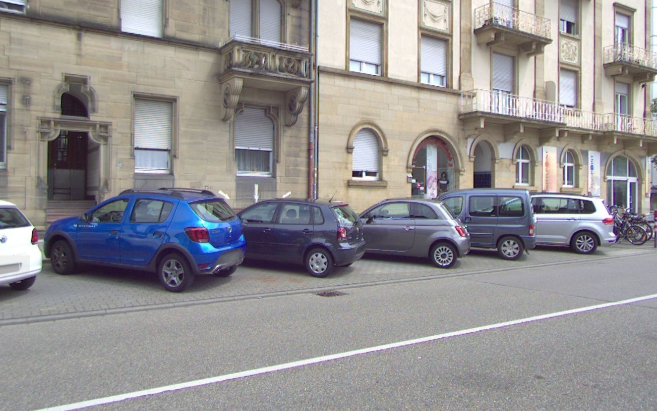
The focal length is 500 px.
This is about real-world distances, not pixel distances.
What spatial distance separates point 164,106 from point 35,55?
3514 mm

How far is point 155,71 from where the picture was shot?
44.6 feet

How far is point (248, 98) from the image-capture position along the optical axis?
606 inches

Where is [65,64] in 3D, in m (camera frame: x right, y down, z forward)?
(-6.81, -3.50, 12.23)

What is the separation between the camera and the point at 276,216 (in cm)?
1028

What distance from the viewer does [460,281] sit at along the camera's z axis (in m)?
9.68

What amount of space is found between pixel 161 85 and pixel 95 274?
264 inches

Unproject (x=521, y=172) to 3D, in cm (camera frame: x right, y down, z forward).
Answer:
(908, -151, 2439)

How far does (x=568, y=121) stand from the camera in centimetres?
2478

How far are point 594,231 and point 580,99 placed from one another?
13908 millimetres

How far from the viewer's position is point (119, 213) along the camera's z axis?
8448mm

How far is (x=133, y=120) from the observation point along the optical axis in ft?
44.3

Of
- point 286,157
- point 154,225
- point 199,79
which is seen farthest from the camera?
point 286,157

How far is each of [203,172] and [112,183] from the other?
2.65 m

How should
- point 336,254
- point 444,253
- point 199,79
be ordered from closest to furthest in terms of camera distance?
1. point 336,254
2. point 444,253
3. point 199,79

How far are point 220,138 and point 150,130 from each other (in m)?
2.08

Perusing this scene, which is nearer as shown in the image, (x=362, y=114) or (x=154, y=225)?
(x=154, y=225)

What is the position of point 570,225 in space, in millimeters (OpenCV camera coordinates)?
(6951, 553, 15069)

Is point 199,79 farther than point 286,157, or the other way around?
point 286,157

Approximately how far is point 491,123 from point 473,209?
9.85m

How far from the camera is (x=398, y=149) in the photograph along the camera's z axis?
19.1 m

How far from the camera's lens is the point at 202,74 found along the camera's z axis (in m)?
14.5

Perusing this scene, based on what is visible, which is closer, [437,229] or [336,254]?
[336,254]
